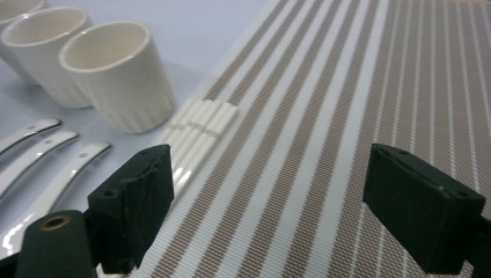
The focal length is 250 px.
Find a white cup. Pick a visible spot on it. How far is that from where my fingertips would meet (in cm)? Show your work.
Where the fingertips would meet: pixel (265, 154), depth ≈ 11.2 cm
White cup: pixel (108, 55), depth ≈ 20.3 cm
Ahead = object depth - fingertip depth = 20.3 - 11.2 = 9.1 cm
Right of the fingertips ≈ -12.0 cm
Down from the fingertips ≈ -7.5 cm
Distance = sqrt(ahead^2 + right^2 + down^2) = sqrt(9.1^2 + (-12.0)^2 + (-7.5)^2) = 16.8 cm
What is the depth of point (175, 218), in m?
0.163
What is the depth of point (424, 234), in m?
0.068
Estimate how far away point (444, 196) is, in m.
0.063
